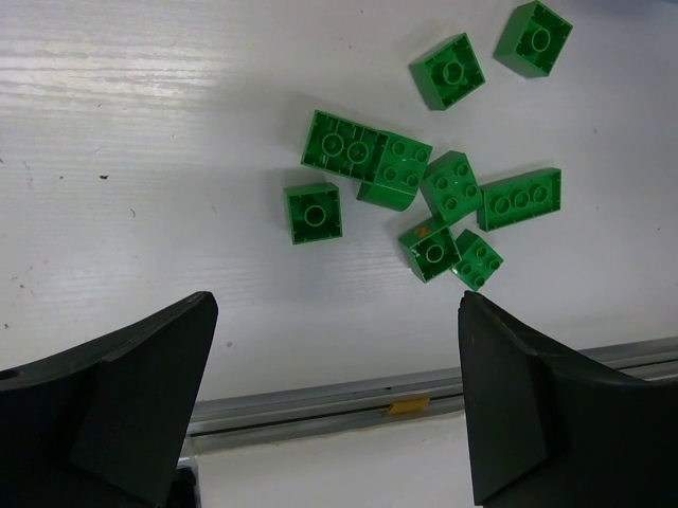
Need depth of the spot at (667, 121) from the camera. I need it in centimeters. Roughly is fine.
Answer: 32 centimeters.
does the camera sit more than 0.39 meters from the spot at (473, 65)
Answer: No.
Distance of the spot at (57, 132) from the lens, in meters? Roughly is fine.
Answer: 0.22 meters.
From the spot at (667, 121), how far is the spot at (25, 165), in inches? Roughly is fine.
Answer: 17 inches.
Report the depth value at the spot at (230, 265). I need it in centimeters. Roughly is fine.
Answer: 27 centimeters.
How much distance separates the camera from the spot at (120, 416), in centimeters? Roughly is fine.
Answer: 9 centimeters.
